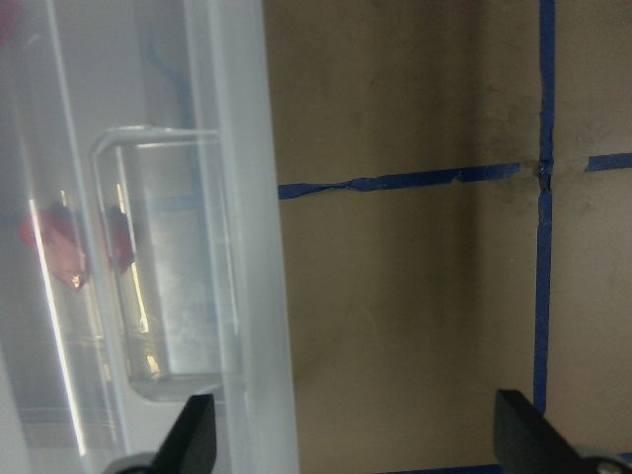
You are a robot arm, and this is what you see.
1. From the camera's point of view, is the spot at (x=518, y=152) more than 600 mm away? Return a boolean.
false
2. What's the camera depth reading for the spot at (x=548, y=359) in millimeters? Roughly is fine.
Along the camera's viewing axis, the spot at (x=548, y=359) is 349 mm out.
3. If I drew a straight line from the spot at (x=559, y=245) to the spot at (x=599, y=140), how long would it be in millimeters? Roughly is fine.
The spot at (x=559, y=245) and the spot at (x=599, y=140) are 76 mm apart.
